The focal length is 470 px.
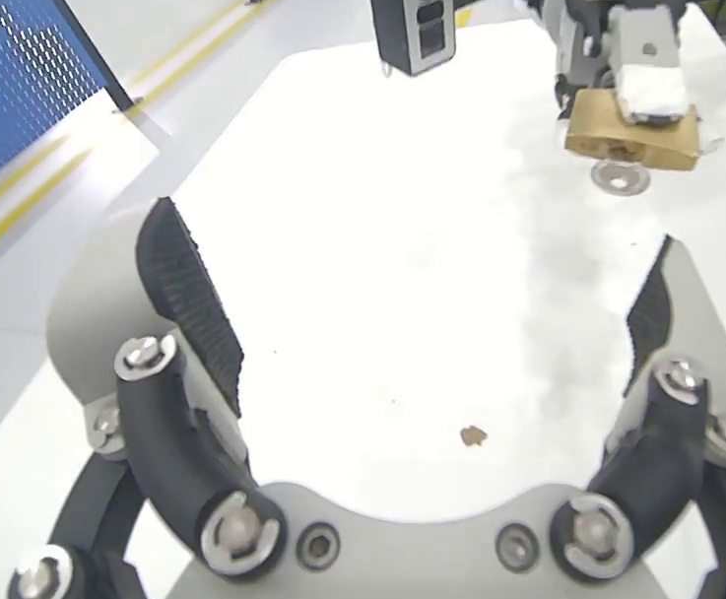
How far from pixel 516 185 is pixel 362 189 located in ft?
0.47

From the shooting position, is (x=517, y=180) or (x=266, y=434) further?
(x=517, y=180)

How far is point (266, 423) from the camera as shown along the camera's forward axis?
1.047ft

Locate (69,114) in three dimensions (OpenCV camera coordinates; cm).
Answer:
(-137.8, -85.8, 224.4)

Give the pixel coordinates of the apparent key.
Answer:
(619,177)

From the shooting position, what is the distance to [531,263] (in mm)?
330

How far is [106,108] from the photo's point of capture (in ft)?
7.91

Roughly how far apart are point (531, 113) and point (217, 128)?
185.4 centimetres

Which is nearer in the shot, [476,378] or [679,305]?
[679,305]

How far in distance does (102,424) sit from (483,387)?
228 millimetres

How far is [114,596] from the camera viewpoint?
7.8cm

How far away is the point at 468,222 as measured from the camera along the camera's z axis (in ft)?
1.23

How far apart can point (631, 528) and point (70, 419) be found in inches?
15.63

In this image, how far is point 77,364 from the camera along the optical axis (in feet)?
0.31

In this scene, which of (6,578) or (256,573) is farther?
(6,578)

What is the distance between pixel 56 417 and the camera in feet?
1.24

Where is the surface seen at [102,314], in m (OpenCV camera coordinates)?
(-0.048, 0.003, 0.095)

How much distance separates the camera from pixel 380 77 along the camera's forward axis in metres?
0.58
